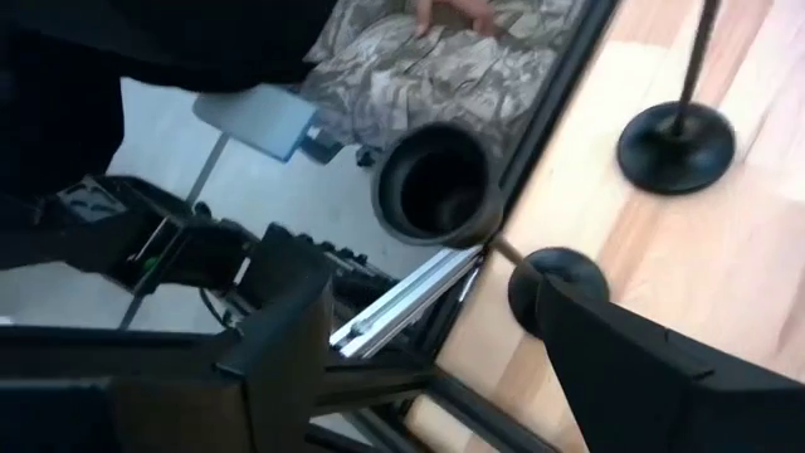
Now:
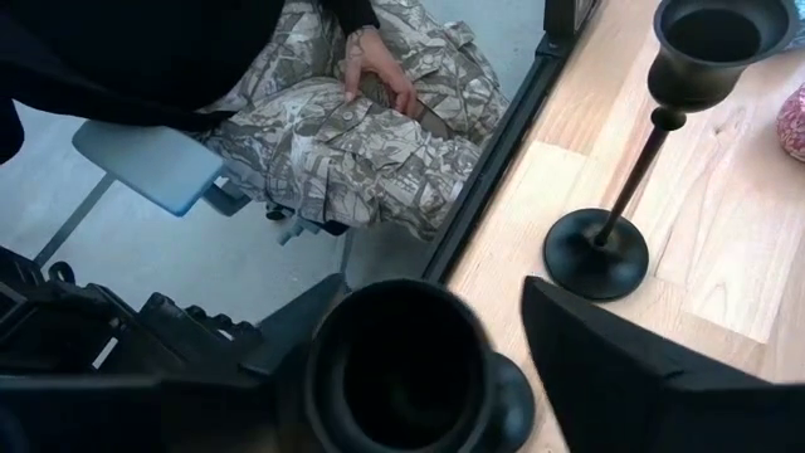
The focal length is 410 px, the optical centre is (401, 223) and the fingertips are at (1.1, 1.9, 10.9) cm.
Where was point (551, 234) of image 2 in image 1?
[625, 133]
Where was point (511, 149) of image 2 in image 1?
[582, 56]
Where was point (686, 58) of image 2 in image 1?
out of view
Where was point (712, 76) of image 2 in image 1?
out of view
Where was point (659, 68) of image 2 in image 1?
out of view
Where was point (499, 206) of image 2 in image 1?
[571, 116]
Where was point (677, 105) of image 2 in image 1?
out of view
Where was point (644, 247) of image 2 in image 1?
[728, 132]
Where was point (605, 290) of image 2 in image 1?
[684, 181]
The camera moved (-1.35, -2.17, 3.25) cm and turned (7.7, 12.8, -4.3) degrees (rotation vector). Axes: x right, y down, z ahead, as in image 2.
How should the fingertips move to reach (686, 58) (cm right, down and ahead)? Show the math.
In image 1: out of view, so can't triangulate
Estimated depth ≈ 11.0 cm
Right of the camera ≈ 7.8 cm
Down from the camera ≈ -4.5 cm
From the fingertips = (right, down, depth) - fingertips = (7.8, -4.5, 11.0) - (1.1, 1.9, 10.9) = (6.7, -6.4, 0.1) cm
Would the fingertips close on that exact spot? no
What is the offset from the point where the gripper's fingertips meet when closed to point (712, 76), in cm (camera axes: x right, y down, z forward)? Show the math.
In image 1: out of view, so can't triangulate
Estimated depth ≈ 11.3 cm
Right of the camera = (x - centre x) · depth / focal length = (712 - 401) · 11.3 / 410 = 8.6 cm
Down from the camera = (y - centre y) · depth / focal length = (76 - 223) · 11.3 / 410 = -4.1 cm
From the fingertips = (right, down, depth) - fingertips = (8.6, -4.1, 11.3) - (1.1, 1.9, 10.9) = (7.5, -6.0, 0.4) cm
Would the fingertips close on that exact spot? no
